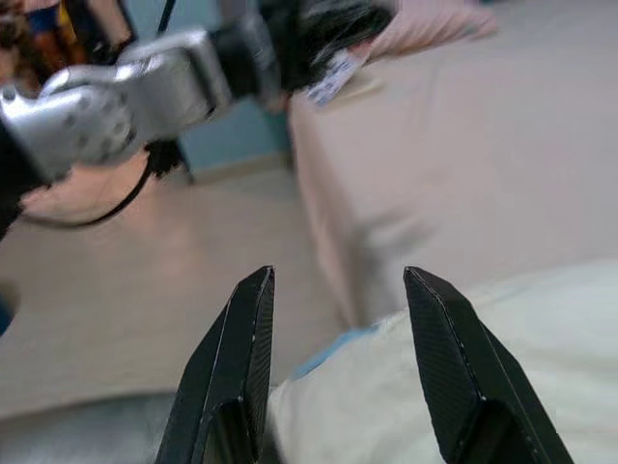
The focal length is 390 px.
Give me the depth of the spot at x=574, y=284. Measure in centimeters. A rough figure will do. 28
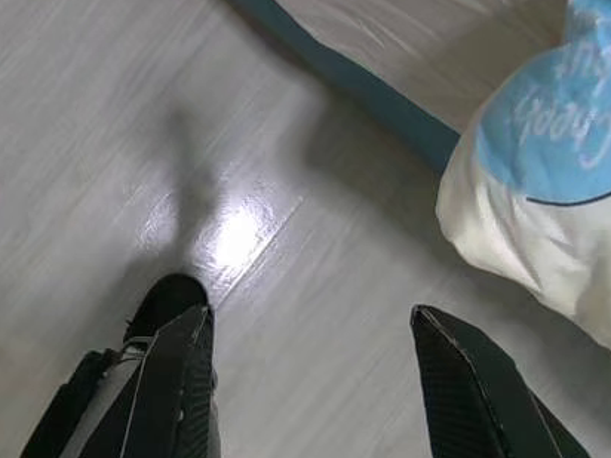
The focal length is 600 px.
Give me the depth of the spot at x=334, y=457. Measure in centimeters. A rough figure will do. 70
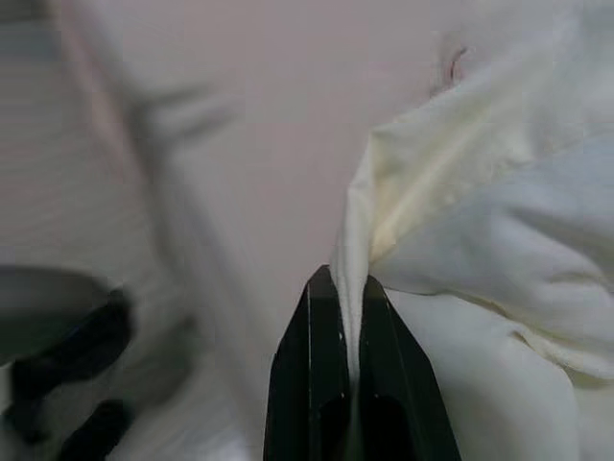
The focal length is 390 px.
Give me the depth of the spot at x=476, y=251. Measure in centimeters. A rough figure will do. 9
